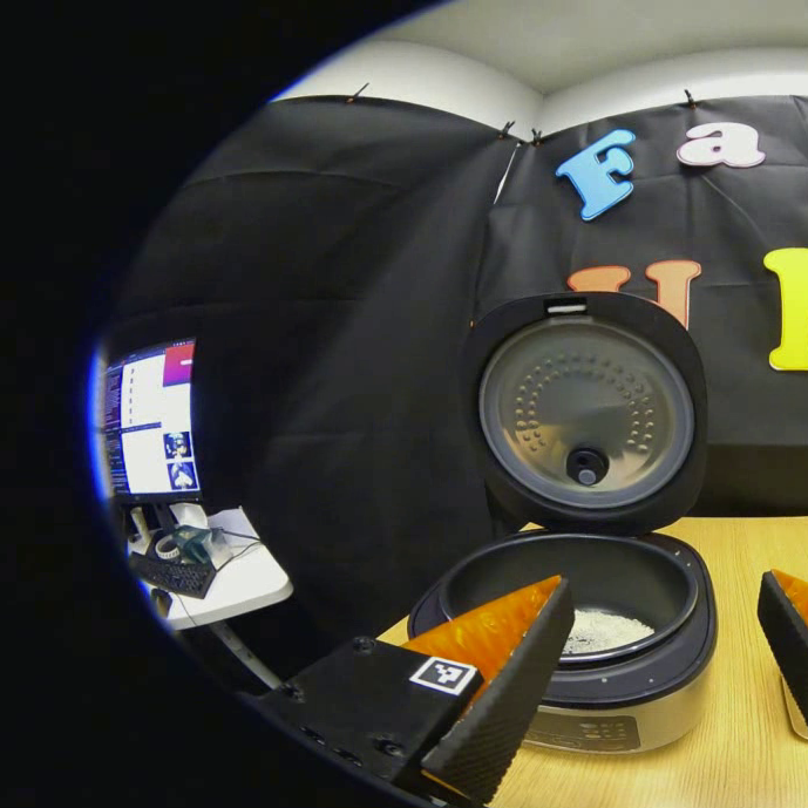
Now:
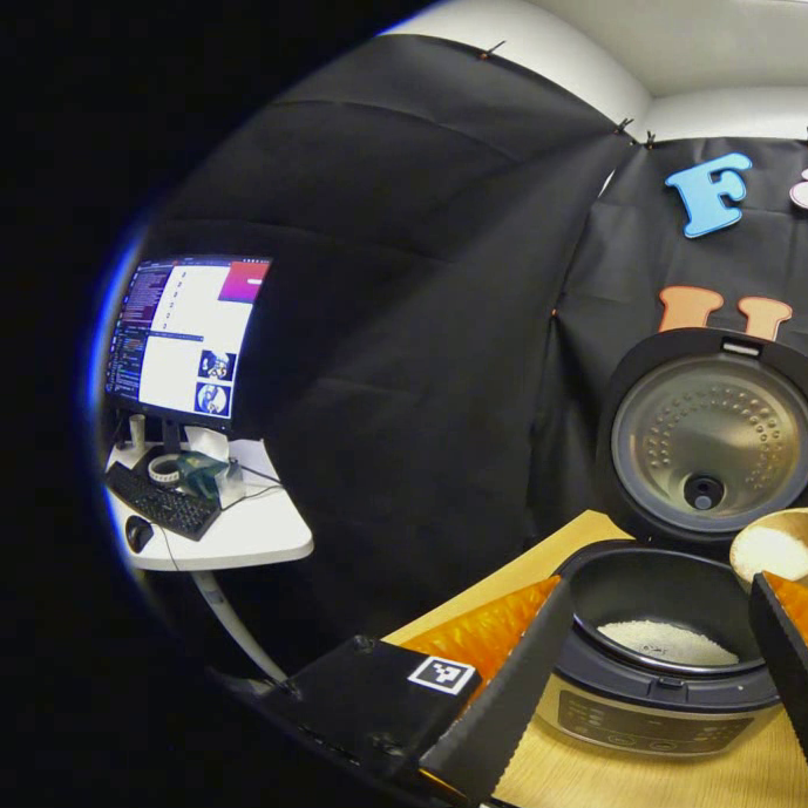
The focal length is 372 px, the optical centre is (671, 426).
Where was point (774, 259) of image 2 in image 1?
[674, 221]
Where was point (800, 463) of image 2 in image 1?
[677, 414]
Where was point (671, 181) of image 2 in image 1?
[560, 170]
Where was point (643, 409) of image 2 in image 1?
[500, 393]
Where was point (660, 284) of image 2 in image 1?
[567, 271]
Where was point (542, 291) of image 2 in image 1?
[456, 305]
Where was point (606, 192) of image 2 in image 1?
[501, 196]
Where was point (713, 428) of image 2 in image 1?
[574, 397]
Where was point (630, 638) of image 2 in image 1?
hidden
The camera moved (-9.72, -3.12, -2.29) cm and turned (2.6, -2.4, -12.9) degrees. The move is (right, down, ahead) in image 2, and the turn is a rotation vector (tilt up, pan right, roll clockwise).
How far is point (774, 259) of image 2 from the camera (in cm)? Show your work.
In image 1: (674, 221)
Lens distortion: too large to triangulate
Depth by eye ≈ 77.4 cm
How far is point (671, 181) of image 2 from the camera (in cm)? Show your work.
In image 1: (560, 170)
Lens distortion: too large to triangulate
Depth by eye ≈ 86.9 cm
